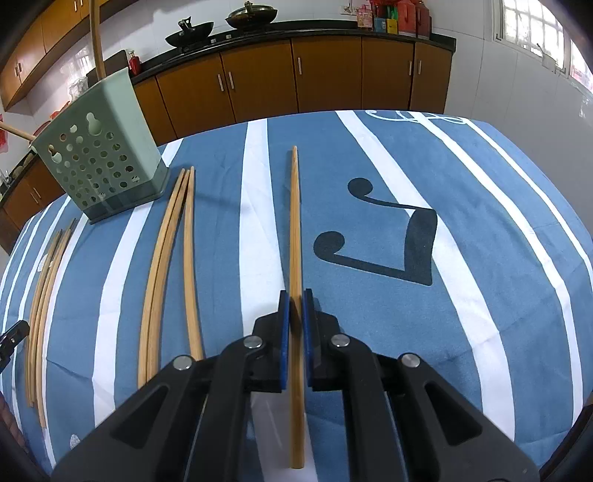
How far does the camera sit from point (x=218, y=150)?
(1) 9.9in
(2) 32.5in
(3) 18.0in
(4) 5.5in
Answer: 1
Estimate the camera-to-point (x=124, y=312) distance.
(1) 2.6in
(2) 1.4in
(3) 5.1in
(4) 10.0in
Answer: 3
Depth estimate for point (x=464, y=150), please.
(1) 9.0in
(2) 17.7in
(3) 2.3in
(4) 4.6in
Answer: 1
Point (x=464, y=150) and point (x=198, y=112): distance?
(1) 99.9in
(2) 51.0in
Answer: 2
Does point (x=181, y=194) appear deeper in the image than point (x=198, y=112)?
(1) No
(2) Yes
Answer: 1
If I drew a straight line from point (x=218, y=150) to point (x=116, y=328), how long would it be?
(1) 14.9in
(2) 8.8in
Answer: 2
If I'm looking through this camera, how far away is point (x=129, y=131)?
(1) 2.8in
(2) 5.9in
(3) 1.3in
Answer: 2
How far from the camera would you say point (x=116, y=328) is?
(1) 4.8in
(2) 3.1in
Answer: 1
